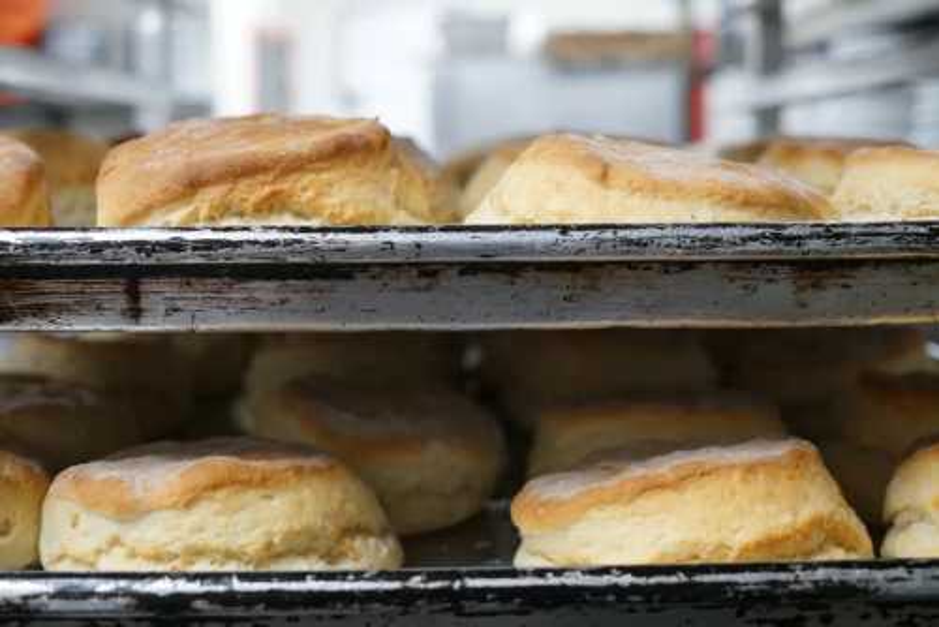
**how far away is the golden brown biscuit @ (639, 188) from the camera in this shot
Options: 78.6 cm | 36.5 cm | 169.5 cm | 365.4 cm**
36.5 cm

